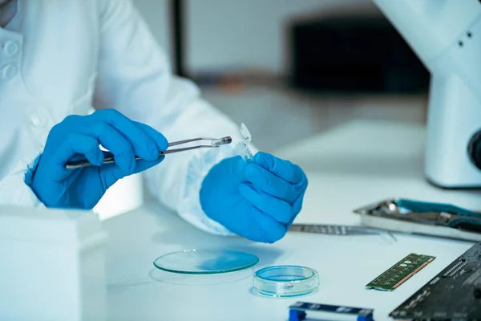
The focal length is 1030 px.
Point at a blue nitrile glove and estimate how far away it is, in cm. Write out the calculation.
Location: (87, 148)
Edges: (31, 188), (151, 128)
Span in pixels = sqrt((151 - 31)^2 + (188 - 128)^2) = 134 px
Physical span ≈ 11.2 cm
Distance from the camera = focal length * physical span / span in pixels = 1030 * 11.2 / 134 = 86.1 cm
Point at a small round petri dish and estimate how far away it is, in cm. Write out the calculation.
Location: (205, 262)
Edges: (154, 262), (258, 260)
Span in pixels = sqrt((258 - 154)^2 + (262 - 260)^2) = 104 px
Physical span ≈ 9.1 cm
Distance from the camera = focal length * physical span / span in pixels = 1030 * 9.1 / 104 = 90.1 cm
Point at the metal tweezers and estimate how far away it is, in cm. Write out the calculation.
Location: (111, 160)
Edges: (65, 166), (232, 139)
Span in pixels = sqrt((232 - 65)^2 + (166 - 139)^2) = 169 px
Physical span ≈ 14.3 cm
Distance from the camera = focal length * physical span / span in pixels = 1030 * 14.3 / 169 = 87.2 cm
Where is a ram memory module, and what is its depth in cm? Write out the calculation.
Location: (400, 272)
Edges: (369, 288), (433, 256)
Span in pixels = sqrt((433 - 369)^2 + (288 - 256)^2) = 72 px
Physical span ≈ 6.0 cm
Distance from the camera = focal length * physical span / span in pixels = 1030 * 6.0 / 72 = 85.8 cm
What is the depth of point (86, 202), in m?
0.927
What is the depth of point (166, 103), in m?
1.189
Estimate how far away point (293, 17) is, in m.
3.898
